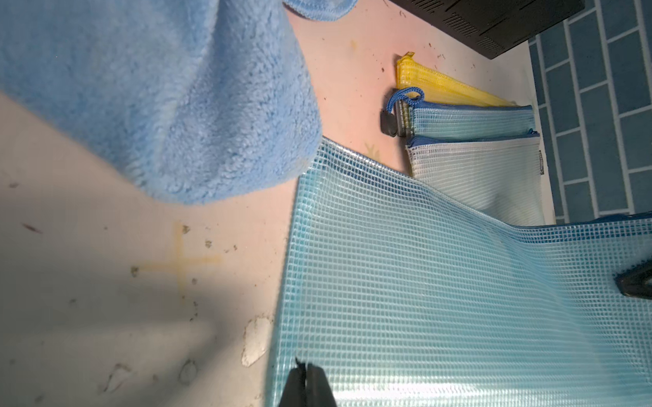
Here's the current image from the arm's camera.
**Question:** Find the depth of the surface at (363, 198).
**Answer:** About 0.161 m

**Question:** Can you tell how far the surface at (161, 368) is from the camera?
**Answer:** About 0.088 m

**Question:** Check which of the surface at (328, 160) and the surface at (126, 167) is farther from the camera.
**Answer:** The surface at (328, 160)

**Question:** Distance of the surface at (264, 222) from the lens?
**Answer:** About 0.123 m

